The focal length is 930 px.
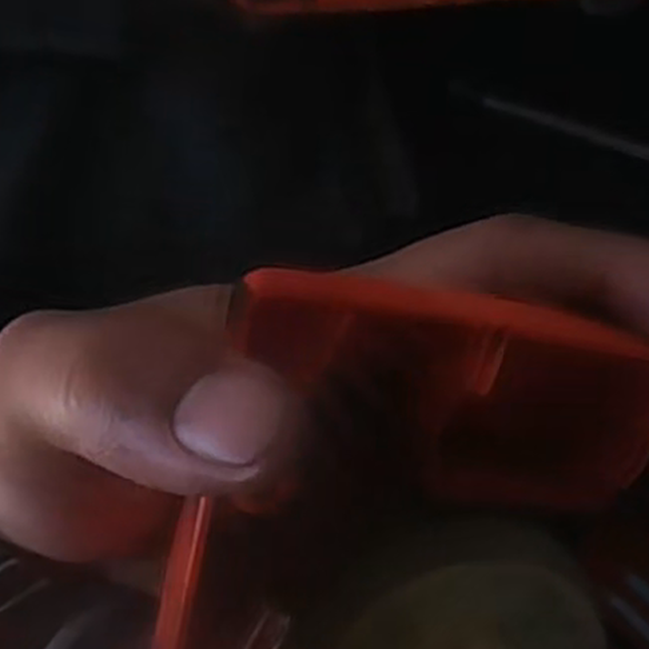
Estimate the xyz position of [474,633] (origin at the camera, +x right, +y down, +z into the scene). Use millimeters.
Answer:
(30, 62, 181)

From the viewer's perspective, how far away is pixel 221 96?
14.66 inches

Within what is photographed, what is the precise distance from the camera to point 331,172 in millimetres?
387

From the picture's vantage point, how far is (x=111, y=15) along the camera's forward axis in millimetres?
372

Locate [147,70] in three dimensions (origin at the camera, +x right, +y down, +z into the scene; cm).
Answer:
(-6.6, -9.6, 37.4)

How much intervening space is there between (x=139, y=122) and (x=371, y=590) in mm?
248

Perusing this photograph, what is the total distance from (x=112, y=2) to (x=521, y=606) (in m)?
0.282

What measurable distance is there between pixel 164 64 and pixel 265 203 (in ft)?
0.207

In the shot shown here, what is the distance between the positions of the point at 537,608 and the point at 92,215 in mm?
254

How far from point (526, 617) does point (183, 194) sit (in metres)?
0.241

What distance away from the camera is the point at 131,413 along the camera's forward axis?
0.128m

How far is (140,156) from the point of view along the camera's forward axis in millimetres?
379

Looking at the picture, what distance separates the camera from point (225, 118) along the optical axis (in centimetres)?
37.4

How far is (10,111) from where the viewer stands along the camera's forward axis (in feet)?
1.238

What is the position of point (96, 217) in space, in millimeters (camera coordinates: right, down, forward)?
(-87, -41, 380)

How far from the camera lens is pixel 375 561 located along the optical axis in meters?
0.181

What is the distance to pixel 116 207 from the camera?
38.0 centimetres
